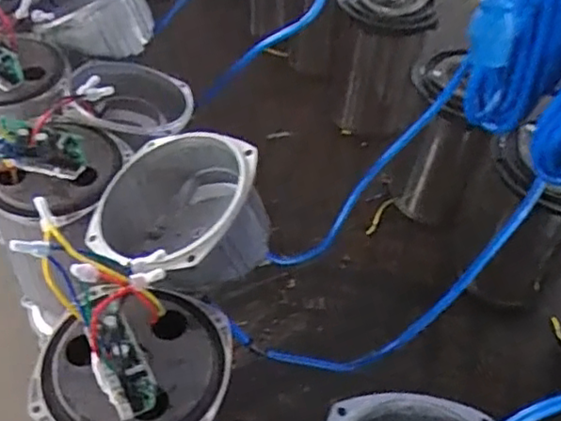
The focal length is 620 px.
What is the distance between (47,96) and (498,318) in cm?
58.3

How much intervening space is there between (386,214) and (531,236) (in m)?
0.206

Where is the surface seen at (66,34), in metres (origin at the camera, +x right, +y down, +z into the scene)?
(-0.244, -0.200, 0.696)

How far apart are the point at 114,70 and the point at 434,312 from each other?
44.4 centimetres

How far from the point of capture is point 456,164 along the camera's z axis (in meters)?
0.803

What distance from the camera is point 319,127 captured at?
98.9 cm

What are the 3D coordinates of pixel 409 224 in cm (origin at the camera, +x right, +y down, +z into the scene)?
(18.1, 2.0, 88.3)

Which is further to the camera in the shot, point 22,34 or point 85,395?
point 22,34

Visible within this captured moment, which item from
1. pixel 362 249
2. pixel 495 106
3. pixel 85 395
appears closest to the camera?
pixel 85 395

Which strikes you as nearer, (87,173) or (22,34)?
(87,173)

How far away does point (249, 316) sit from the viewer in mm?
743

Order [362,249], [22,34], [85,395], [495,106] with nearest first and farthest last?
[85,395]
[495,106]
[22,34]
[362,249]

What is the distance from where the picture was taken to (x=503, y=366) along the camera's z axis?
74.0 cm

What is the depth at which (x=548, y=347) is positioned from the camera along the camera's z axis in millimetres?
755

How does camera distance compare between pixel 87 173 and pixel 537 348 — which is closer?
pixel 87 173

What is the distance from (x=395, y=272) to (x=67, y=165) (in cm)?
45.6

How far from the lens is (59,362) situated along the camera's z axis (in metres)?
0.428

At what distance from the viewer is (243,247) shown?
1.558 ft

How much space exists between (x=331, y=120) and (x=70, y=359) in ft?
2.114

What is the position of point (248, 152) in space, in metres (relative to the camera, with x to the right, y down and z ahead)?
(-0.026, -0.045, 0.485)

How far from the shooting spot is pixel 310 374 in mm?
699

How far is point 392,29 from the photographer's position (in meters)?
0.869

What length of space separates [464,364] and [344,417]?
0.361 m
